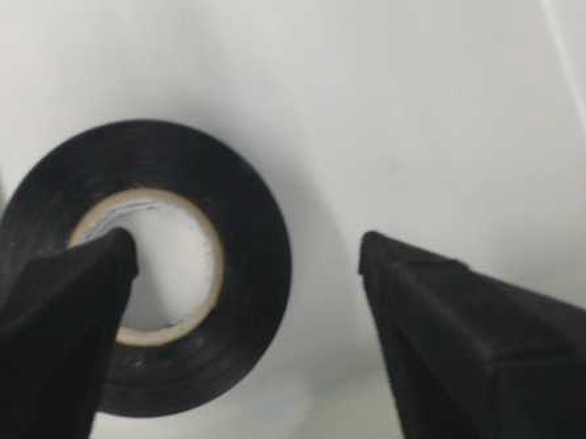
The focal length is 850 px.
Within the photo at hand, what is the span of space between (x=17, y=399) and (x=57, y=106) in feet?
0.464

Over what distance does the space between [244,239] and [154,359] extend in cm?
3.7

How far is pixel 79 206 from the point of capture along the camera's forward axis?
20.0 cm

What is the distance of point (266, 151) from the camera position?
230 mm

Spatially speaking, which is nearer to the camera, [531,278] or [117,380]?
[117,380]

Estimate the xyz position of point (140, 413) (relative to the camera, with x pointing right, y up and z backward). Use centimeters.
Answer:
(-3.6, -4.6, -20.2)

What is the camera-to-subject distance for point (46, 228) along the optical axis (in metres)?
0.198

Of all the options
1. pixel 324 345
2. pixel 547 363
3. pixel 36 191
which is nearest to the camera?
pixel 547 363

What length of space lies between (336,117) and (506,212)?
5.4 centimetres

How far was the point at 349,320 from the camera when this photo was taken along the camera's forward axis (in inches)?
8.96

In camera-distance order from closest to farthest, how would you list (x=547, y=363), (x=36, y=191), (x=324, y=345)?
(x=547, y=363) < (x=36, y=191) < (x=324, y=345)

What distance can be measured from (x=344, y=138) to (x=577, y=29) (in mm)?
73

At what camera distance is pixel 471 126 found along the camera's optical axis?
0.239 meters

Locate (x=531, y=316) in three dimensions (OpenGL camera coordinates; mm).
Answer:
(29, -12, -104)

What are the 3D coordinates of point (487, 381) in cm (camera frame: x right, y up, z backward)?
(2.2, -1.8, -9.7)

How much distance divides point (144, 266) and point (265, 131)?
49 millimetres

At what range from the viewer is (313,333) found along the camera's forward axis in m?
0.226

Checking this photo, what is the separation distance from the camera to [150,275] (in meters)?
0.221

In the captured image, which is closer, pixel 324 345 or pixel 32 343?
pixel 32 343

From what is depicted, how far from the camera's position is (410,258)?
133mm

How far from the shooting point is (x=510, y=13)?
0.245 meters

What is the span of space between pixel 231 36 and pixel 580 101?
0.327 feet
